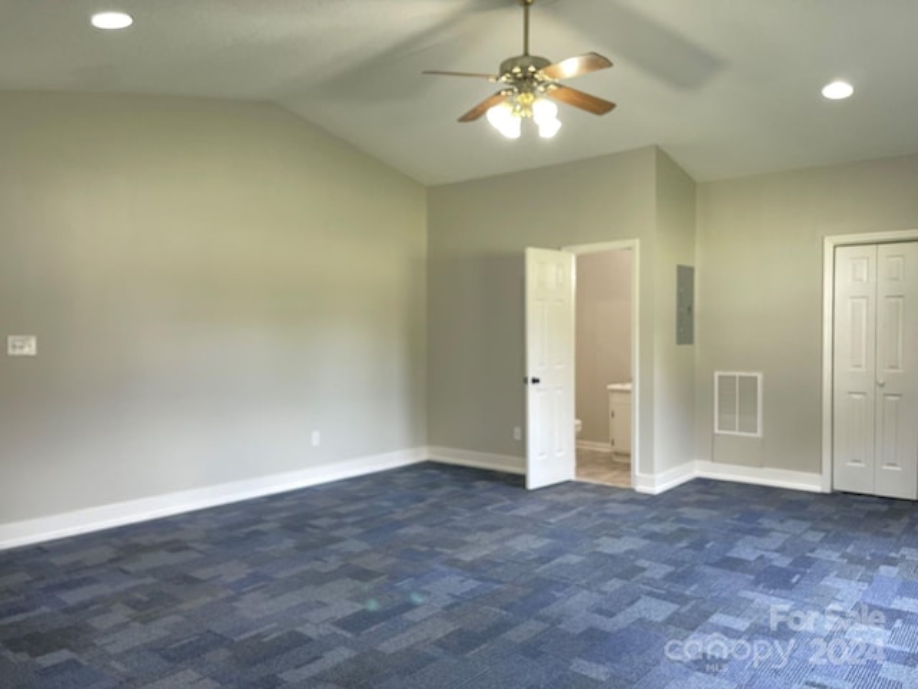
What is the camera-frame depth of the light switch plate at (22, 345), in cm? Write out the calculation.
Edges: (7, 345), (37, 345)
Actual span across the line of sight ≈ 19.8 cm
Apparent span = 37 - 7 = 30 px
Focal length ≈ 680 px
Depth = focal length * actual span / apparent span = 680 * 19.8 / 30 = 448.8 cm
